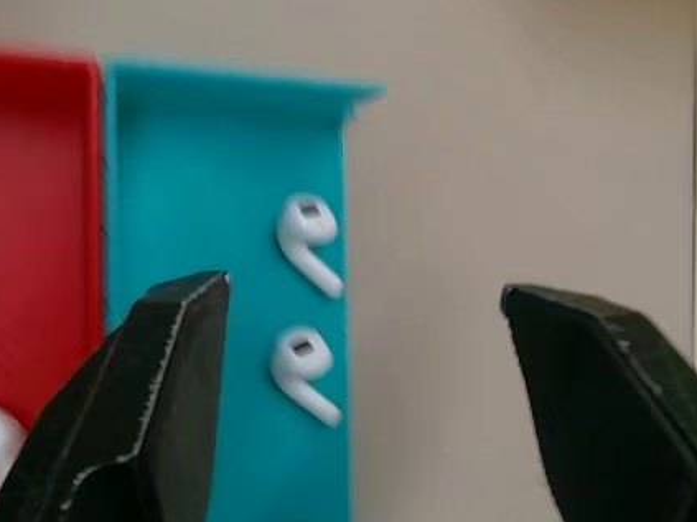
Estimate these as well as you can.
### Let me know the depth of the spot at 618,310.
0.081 m.

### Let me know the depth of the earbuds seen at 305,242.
0.155 m.

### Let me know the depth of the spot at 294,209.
0.153 m.

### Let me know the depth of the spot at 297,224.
0.152 m.

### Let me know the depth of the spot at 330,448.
0.157 m.

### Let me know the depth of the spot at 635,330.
0.077 m.

